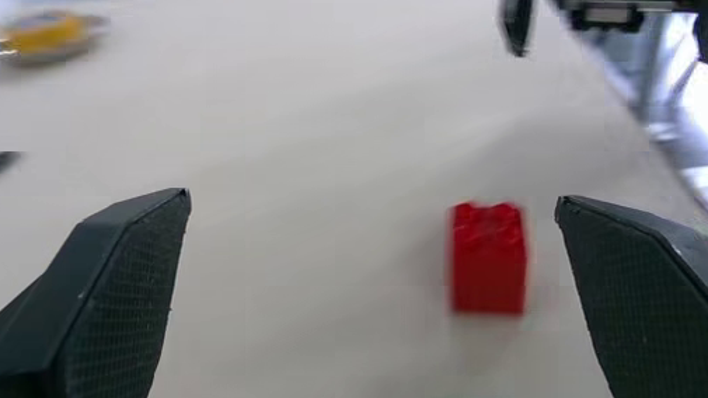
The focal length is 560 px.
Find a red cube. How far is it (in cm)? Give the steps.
Pixel: (489, 258)
Edge pixels: (485, 311), (490, 208)
Size in the image = sqrt((490 - 485)^2 + (311 - 208)^2) = 103 px
Physical size ≈ 4.5 cm
Depth = focal length * physical size / size in the image = 560 * 4.5 / 103 = 24.5 cm
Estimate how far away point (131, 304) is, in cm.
7.3
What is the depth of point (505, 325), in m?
0.235
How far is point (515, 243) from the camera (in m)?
0.223
